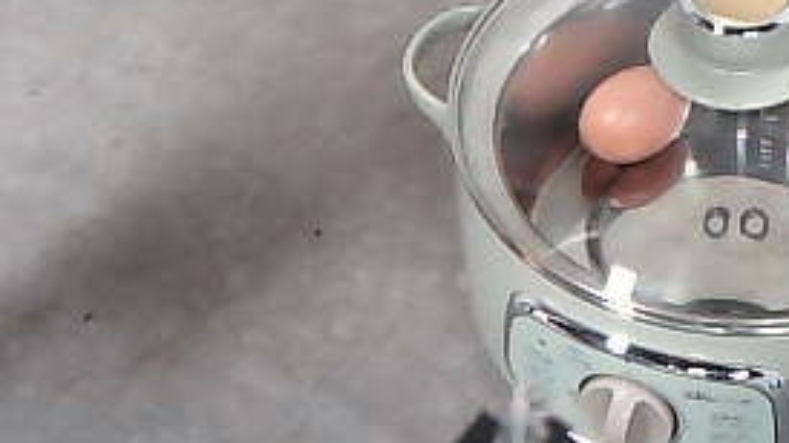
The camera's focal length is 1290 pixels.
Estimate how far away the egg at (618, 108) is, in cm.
62.4
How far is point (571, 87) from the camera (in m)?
0.616
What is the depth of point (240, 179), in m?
0.707
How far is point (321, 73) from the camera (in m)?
0.757
